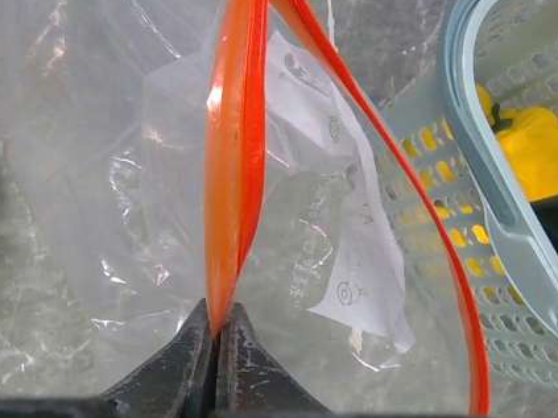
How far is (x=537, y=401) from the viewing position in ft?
1.487

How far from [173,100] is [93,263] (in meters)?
0.136

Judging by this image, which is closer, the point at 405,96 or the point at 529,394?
the point at 405,96

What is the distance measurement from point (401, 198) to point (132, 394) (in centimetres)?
32.2

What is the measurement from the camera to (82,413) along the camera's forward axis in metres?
0.035

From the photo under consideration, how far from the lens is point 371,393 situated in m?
0.405

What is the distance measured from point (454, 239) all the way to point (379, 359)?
0.411 feet

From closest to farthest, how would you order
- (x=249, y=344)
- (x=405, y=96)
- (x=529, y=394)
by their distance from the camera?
(x=249, y=344)
(x=405, y=96)
(x=529, y=394)

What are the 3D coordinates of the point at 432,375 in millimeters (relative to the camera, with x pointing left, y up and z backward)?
(-126, -138, -425)

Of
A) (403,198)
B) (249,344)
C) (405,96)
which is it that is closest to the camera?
(249,344)

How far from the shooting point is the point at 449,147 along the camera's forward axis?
0.298 meters

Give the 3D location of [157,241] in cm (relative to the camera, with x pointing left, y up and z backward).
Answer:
(8.9, -2.4, -37.1)

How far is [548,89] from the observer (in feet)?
1.417

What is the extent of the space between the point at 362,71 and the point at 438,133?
0.173 meters

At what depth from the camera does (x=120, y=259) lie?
1.184 feet

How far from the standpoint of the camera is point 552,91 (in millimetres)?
430

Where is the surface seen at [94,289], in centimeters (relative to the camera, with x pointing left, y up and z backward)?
(12.9, -5.6, -35.1)

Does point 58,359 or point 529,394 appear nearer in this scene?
point 58,359

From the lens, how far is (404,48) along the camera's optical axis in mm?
475

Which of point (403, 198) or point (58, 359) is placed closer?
point (58, 359)

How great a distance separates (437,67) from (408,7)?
0.240 meters

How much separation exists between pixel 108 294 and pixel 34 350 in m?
0.061

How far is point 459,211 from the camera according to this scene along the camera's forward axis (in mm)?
323
